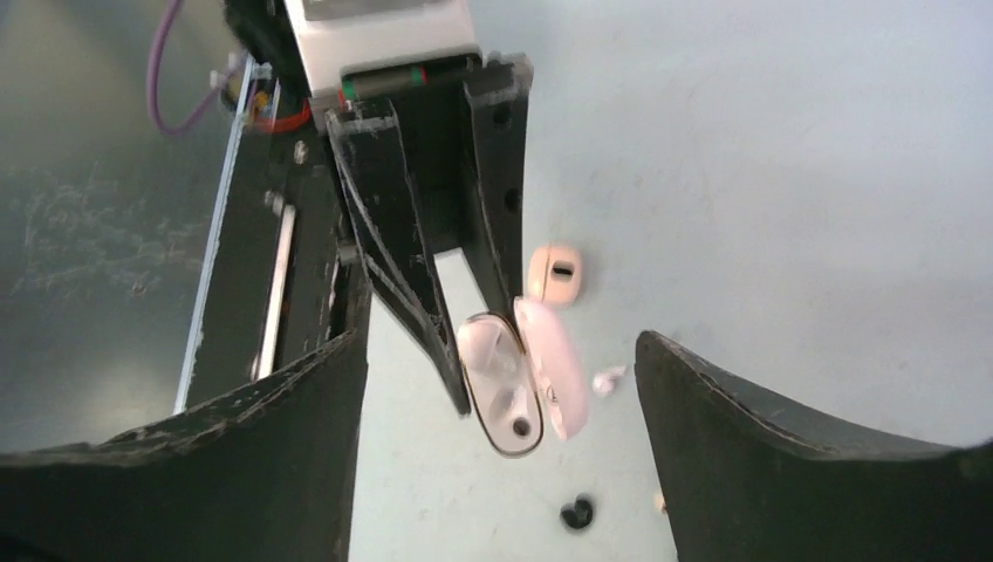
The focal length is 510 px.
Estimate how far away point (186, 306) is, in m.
0.46
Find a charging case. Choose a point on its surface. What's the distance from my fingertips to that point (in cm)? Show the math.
Where the fingertips would meet: pixel (498, 342), depth ~ 14.9 cm
Charging case: pixel (522, 368), depth ~ 18.4 cm
Forward = object depth - fingertip depth = 18.4 - 14.9 = 3.5 cm
Right of the fingertips ~ 0.9 cm
Down from the fingertips ~ 1.4 cm
Distance = sqrt(forward**2 + right**2 + down**2) = sqrt(3.5**2 + 0.9**2 + 1.4**2) = 3.9 cm
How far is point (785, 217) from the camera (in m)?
0.46
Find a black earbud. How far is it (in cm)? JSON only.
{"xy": [577, 512], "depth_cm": 38.7}
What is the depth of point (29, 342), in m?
0.45
